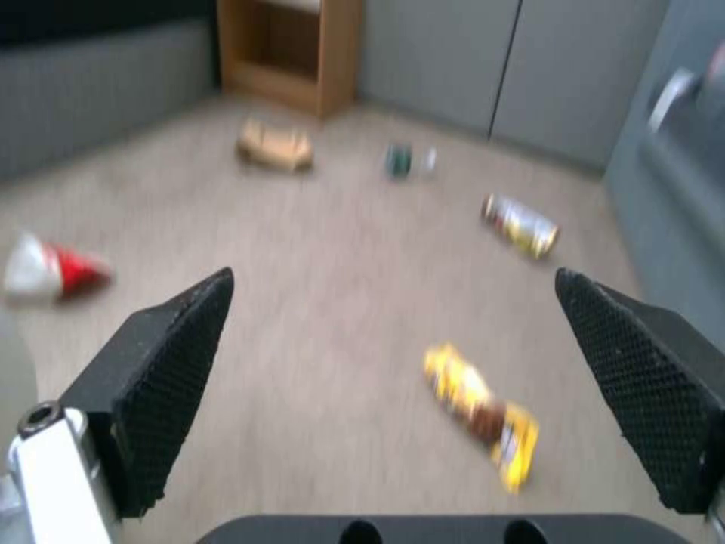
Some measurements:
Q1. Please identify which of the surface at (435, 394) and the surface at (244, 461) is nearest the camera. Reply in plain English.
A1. the surface at (244, 461)

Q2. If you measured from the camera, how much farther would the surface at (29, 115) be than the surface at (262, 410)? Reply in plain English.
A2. Looks like 270 mm.

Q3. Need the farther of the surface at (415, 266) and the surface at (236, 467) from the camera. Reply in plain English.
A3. The surface at (415, 266) lies farther out.

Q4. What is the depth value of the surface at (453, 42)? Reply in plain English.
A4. Roughly 1337 mm from the viewpoint.

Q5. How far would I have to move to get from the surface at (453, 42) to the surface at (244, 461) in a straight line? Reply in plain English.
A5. I'd say 1294 mm.

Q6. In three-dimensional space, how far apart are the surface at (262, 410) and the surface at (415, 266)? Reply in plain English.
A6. approx 403 mm

